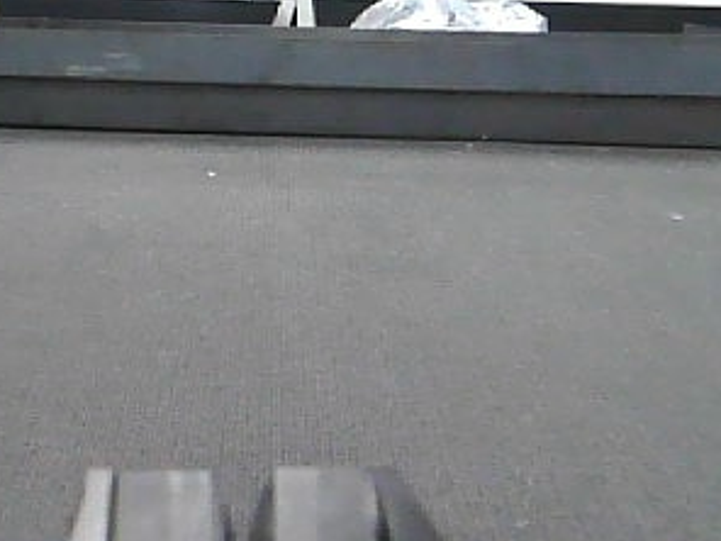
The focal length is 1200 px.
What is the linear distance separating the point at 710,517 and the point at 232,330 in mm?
228

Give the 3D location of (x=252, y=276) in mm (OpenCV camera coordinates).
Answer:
(-57, 3, 638)

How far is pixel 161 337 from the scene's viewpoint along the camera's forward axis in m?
0.56

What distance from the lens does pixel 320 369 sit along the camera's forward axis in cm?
53.6

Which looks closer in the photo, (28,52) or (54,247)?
(54,247)

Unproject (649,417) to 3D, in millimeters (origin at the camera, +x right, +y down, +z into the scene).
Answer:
(118, 60, 516)

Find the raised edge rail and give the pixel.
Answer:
[239, 79]

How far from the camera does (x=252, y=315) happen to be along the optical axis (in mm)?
590

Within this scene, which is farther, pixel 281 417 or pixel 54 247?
pixel 54 247

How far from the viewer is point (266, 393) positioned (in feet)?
1.68

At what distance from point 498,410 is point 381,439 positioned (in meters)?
0.06

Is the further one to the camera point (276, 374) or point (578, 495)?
point (276, 374)

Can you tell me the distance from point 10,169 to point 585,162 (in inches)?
15.89

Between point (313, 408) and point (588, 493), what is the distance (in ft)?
0.38

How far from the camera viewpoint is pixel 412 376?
1.760ft

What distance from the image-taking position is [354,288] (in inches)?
24.68

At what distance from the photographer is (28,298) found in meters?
0.59

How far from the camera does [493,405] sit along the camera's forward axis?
0.52m
